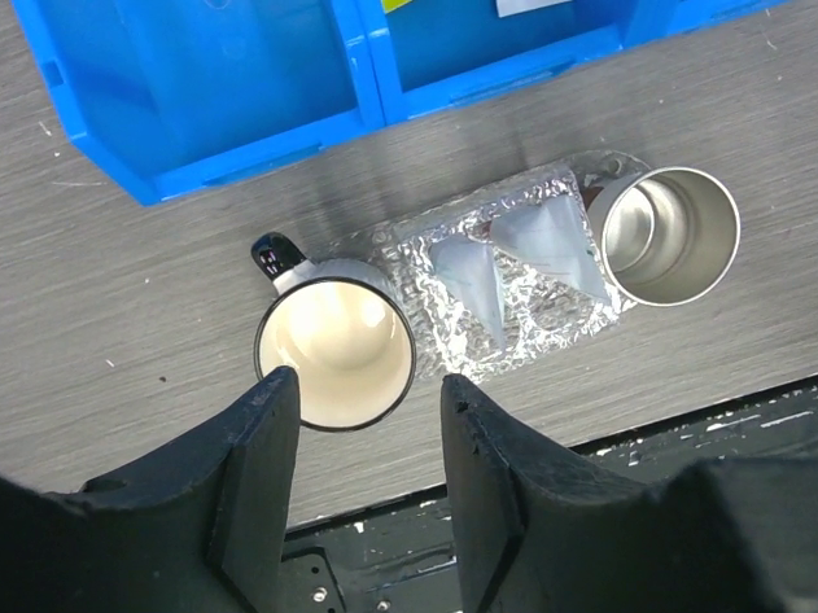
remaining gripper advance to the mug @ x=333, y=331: 16 cm.
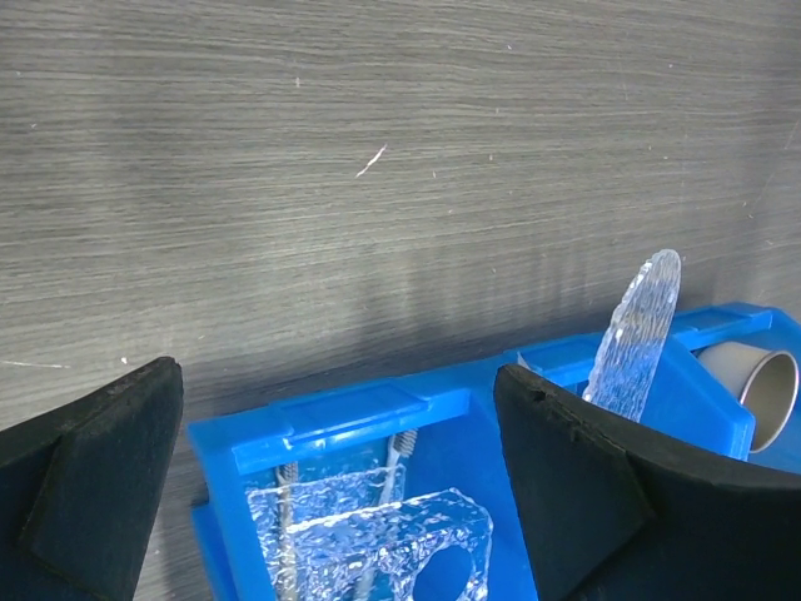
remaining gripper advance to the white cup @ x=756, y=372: 12 cm.
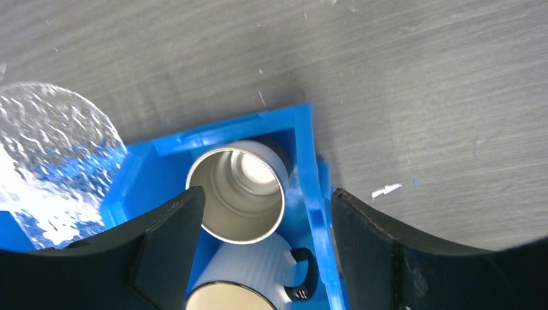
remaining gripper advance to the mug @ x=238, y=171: 9 cm.
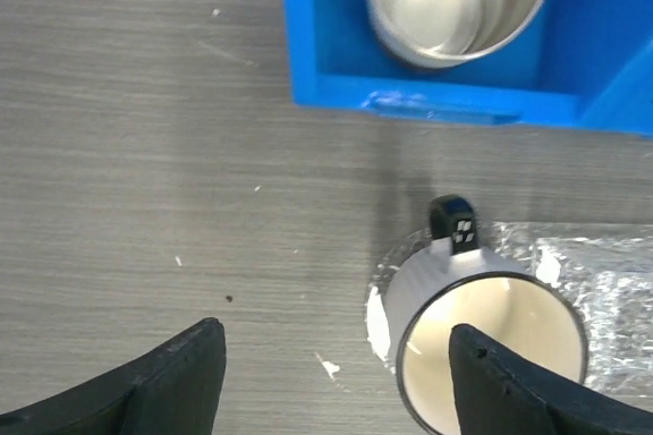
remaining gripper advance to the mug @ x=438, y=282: 6 cm.
